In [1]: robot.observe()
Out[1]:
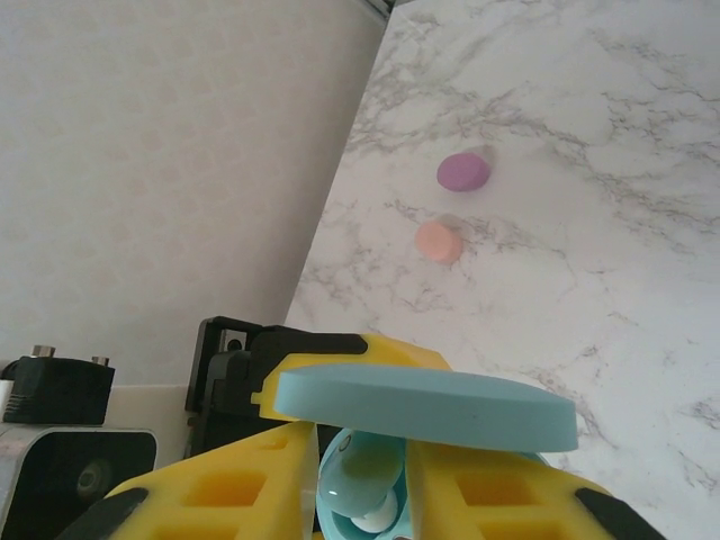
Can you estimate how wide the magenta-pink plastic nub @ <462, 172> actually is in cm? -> About 6.3 centimetres, judging by the image.
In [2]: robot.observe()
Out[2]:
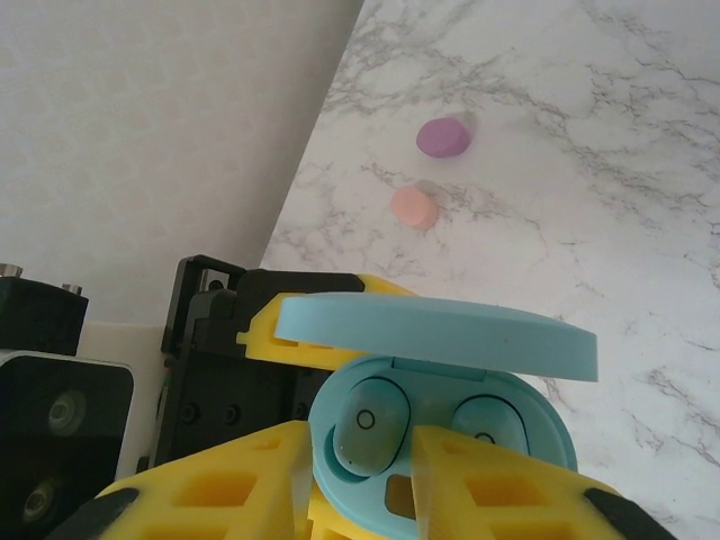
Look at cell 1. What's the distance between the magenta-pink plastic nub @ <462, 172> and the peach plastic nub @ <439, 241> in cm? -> 8.2 centimetres
